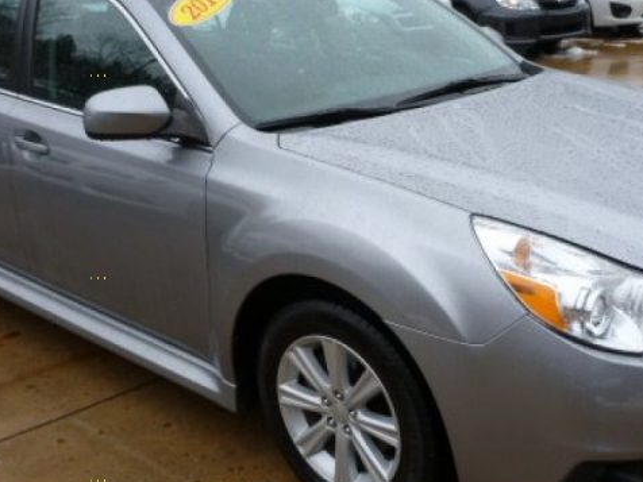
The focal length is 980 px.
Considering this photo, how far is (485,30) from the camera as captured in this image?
4.05 metres

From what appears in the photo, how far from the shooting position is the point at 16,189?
12.0ft

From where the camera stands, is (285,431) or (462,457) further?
(285,431)

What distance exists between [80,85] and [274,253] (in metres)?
1.21

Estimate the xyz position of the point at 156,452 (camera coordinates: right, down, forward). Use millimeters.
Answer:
(-536, 687, 3226)

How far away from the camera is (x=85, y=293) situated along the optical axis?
11.5ft

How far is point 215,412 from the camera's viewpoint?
11.4ft

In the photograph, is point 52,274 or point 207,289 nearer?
point 207,289

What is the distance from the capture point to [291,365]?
2802 millimetres

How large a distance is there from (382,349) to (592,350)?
0.54m

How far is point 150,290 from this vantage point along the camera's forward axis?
320 centimetres

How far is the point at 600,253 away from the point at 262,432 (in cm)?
148

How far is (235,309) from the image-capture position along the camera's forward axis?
113 inches

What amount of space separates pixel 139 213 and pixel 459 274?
47.9 inches

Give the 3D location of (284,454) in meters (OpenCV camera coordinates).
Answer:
(-0.11, 0.64, 2.95)

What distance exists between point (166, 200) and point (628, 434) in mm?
1535

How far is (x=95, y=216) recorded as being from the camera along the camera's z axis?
3.31 metres

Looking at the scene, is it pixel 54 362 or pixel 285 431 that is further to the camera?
pixel 54 362

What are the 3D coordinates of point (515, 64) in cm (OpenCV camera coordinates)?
(75, -69, 375)

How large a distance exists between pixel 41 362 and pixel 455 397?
6.97ft

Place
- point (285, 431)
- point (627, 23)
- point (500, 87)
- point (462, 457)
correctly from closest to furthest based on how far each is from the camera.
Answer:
1. point (462, 457)
2. point (285, 431)
3. point (500, 87)
4. point (627, 23)

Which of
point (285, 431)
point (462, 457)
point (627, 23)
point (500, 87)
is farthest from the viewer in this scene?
point (627, 23)

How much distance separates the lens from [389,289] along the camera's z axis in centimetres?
241
